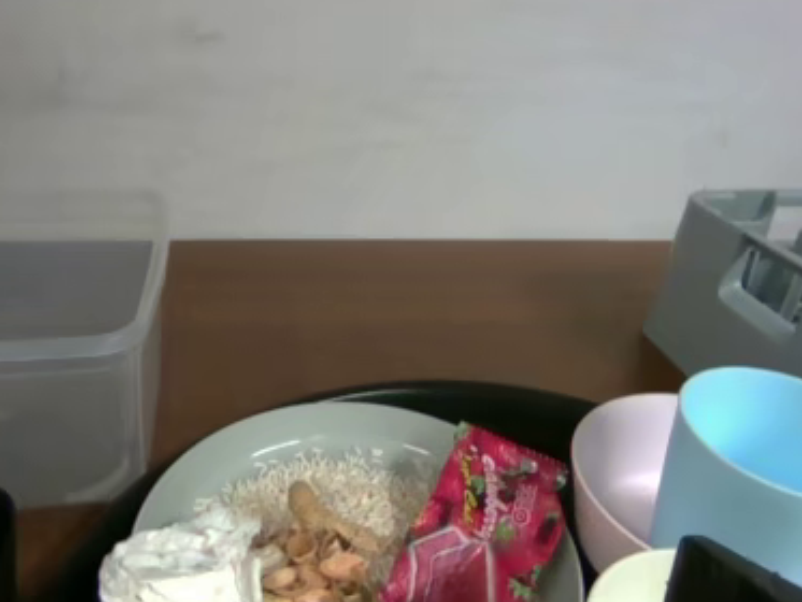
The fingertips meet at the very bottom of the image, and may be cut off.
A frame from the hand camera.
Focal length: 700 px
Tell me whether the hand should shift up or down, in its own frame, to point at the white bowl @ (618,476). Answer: down
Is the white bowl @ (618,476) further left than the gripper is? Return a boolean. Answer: false
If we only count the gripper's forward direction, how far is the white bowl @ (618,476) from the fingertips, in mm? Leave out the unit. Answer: 197
